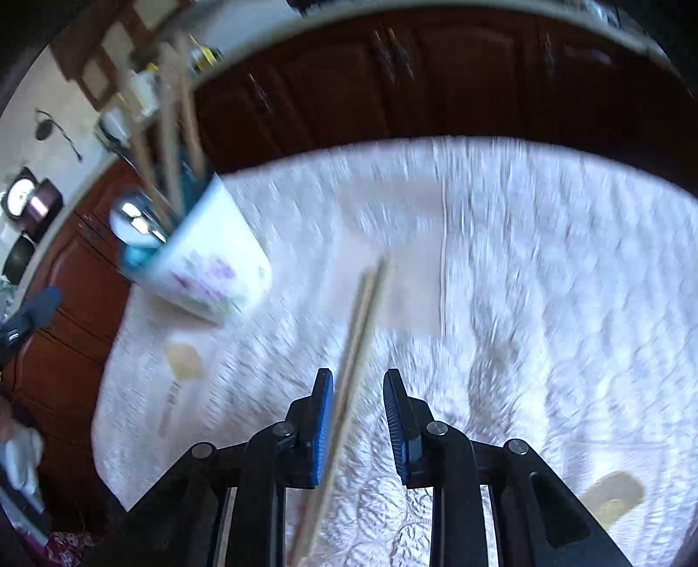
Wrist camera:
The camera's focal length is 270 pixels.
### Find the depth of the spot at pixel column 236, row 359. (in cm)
21.8 centimetres.

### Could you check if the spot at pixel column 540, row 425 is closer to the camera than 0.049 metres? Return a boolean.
False

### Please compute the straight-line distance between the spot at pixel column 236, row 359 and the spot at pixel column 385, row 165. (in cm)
21.6 centimetres.

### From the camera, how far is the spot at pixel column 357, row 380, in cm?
17.5 centimetres.

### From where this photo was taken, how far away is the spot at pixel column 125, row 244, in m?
0.175 metres.

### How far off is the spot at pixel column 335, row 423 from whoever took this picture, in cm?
16.4 centimetres.

